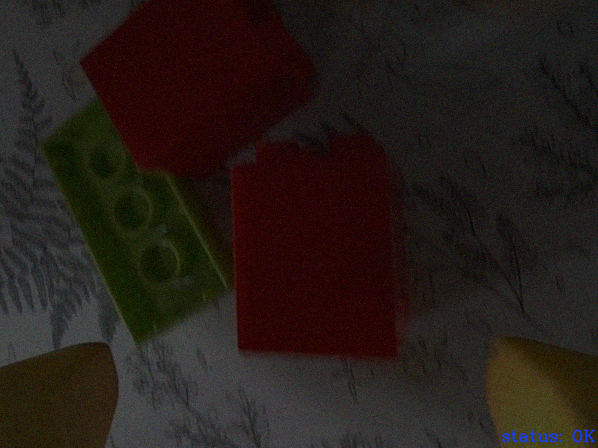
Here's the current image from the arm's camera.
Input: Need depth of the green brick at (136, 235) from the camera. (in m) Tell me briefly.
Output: 0.130 m.
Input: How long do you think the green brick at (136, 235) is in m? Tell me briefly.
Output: I'd say 0.062 m.
